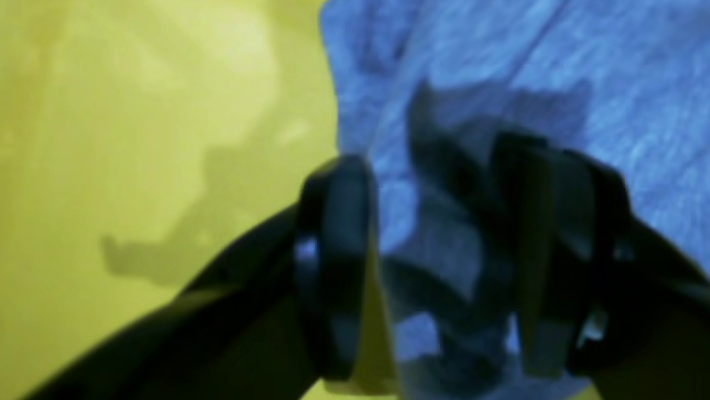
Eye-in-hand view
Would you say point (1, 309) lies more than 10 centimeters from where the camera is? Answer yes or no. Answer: Yes.
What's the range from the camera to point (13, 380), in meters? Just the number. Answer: 0.212
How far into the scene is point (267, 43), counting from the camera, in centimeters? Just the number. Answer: 17.6
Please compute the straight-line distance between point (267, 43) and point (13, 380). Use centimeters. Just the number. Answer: 15.4
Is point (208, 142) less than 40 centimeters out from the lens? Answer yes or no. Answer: Yes.
